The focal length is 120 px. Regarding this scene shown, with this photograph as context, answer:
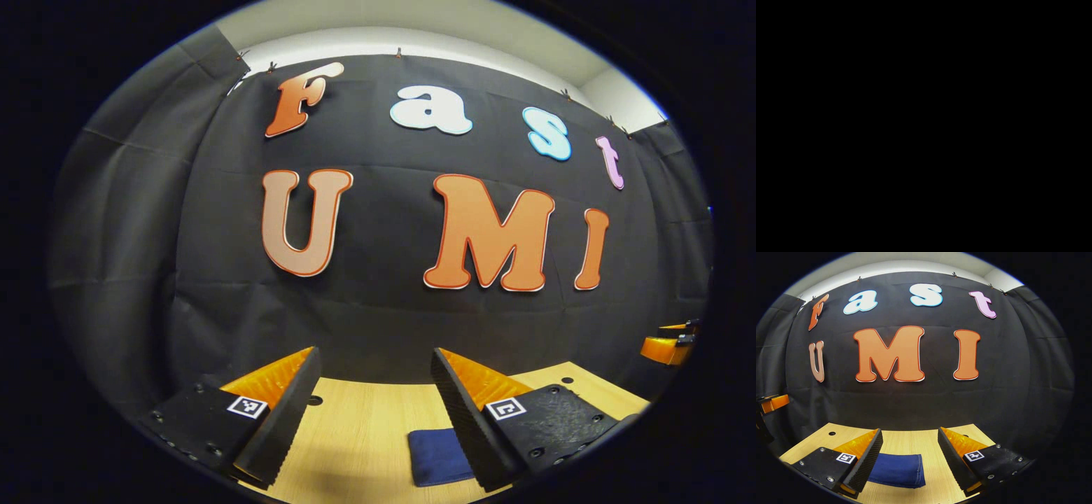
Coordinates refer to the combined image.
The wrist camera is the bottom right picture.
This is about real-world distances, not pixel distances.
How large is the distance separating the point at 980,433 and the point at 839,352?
104.9 cm

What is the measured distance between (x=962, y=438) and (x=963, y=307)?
799 mm

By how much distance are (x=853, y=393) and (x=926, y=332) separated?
58.1 centimetres

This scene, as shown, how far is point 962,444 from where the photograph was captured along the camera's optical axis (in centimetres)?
9.5

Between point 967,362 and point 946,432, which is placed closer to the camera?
point 946,432

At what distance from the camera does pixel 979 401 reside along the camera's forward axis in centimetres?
68.6

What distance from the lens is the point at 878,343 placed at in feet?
1.76

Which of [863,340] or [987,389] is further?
[987,389]

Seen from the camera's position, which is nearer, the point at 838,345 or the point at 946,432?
the point at 946,432

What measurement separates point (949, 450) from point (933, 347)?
22.52 inches

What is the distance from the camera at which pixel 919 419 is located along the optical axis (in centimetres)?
65.0

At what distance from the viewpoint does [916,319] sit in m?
0.56

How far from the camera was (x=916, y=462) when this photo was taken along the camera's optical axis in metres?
0.34

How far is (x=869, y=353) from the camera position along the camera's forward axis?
0.54 meters

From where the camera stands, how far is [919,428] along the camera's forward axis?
0.67 meters

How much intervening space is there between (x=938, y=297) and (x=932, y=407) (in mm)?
788

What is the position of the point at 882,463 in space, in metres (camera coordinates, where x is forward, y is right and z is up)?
(0.305, -0.144, -0.389)

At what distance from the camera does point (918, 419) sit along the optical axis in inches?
25.57

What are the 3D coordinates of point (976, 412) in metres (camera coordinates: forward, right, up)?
(0.700, 0.378, -0.263)

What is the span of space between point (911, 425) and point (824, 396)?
2.160 ft

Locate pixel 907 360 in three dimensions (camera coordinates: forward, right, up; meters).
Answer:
(0.573, -0.081, 0.104)
